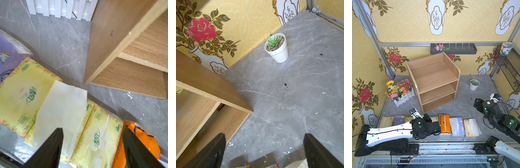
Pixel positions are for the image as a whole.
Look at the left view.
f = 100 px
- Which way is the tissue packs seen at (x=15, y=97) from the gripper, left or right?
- left
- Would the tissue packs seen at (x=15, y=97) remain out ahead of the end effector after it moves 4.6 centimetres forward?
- yep
